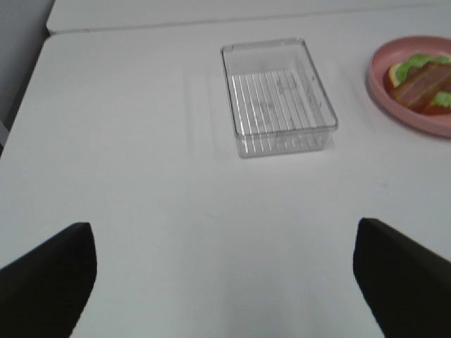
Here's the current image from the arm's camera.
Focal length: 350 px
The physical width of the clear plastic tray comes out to 14.0cm.
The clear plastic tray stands 4.8cm high.
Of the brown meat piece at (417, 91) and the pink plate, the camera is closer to the brown meat piece.
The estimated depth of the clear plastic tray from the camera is 53.9cm.
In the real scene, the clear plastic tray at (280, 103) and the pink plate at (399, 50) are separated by 22.8cm, point to point.
